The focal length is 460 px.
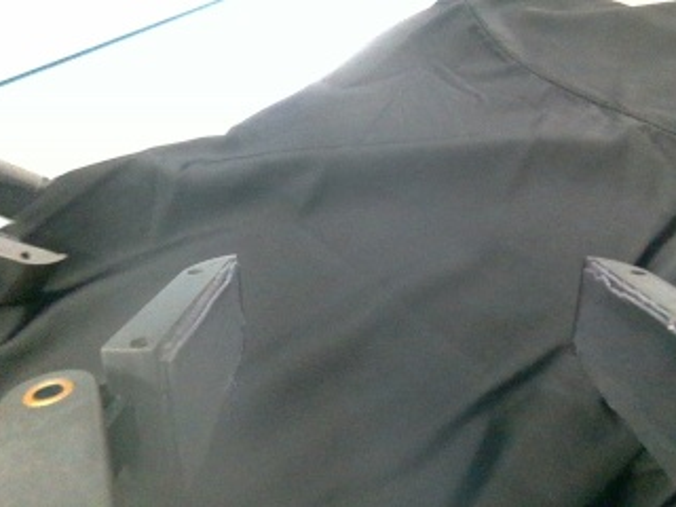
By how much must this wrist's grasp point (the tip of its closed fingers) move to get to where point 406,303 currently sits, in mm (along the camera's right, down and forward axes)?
(8, 11, 44)

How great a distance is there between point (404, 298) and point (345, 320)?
22 millimetres

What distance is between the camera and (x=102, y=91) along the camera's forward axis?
23.7 cm

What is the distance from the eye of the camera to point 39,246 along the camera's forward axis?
0.178 metres

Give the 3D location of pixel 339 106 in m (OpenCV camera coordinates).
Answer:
(0.001, -0.071, 0.223)

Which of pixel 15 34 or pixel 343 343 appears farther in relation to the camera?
pixel 15 34

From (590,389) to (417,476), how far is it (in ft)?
0.194

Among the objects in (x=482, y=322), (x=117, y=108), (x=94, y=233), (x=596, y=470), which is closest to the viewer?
(x=596, y=470)

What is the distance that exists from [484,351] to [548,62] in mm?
179

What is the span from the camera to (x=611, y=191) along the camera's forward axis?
0.182m

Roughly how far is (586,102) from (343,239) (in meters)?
0.146

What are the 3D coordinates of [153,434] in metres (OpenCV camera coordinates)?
(-0.024, 0.024, 0.062)

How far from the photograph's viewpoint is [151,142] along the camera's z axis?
212 mm

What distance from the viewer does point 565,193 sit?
0.183 m

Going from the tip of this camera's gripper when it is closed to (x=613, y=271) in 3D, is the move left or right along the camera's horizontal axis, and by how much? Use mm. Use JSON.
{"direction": "right", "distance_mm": 38}

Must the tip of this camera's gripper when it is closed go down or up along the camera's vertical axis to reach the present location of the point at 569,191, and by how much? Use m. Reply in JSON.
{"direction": "up", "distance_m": 0.032}

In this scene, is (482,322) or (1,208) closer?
(482,322)

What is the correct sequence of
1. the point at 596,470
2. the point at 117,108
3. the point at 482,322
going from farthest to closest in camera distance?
the point at 117,108 → the point at 482,322 → the point at 596,470

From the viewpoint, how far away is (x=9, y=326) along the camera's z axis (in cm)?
15.8

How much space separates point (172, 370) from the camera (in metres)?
0.063

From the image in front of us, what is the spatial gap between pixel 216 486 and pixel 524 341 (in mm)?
101

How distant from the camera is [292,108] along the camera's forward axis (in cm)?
22.3

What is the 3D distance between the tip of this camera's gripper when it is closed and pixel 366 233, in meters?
0.066

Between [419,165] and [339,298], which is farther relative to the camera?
[419,165]

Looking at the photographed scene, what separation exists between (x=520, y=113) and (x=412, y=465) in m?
0.169

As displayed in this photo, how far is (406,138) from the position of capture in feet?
0.680

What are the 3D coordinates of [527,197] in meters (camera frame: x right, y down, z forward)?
(0.077, -0.023, 0.182)
